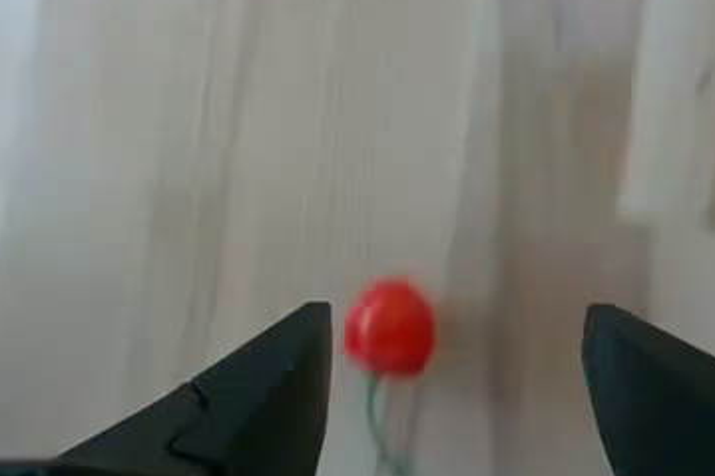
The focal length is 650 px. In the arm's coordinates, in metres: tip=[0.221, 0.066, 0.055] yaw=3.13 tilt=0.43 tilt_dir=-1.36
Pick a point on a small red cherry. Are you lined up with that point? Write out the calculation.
Small red cherry: at (389, 325)
Going straight down, the gripper lands at: (477, 313)
Gap right in the picture ~ -0.022 m
Gap up in the picture ~ -0.001 m
Picture right, in the arm's axes = (cos(yaw), sin(yaw)) = (cos(3.13), sin(3.13)) = (-1.000, 0.012)
Picture up, in the arm's axes = (-sin(yaw), cos(yaw)) = (-0.012, -1.000)
Move = gap right * picture right + gap up * picture up = -0.022 * (-1.000, 0.012) + (-0.001) * (-0.012, -1.000) = (0.022, 0.001) m
Target = tip + move = (0.221, 0.066) + (0.022, 0.001) = (0.243, 0.067) m
Distance to move = sqrt(0.022**2 + 0.001**2) = 0.022 m
Lined up (within 0.02 m)? 0.022 >= 0.02, so no
